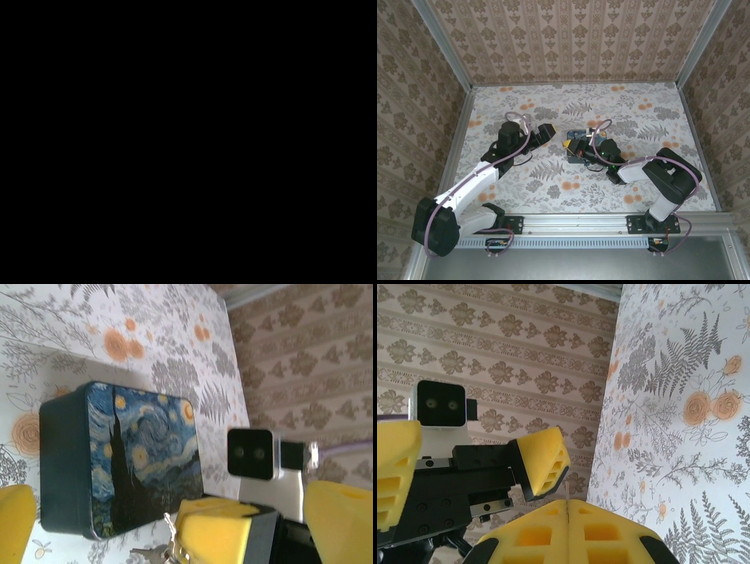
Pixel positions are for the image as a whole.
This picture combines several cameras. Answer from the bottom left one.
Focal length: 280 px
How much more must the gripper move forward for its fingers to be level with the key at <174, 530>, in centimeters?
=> 3.2 centimeters or so.
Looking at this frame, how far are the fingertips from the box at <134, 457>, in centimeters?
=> The gap is 16.6 centimeters.
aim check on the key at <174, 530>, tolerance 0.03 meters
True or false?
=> false
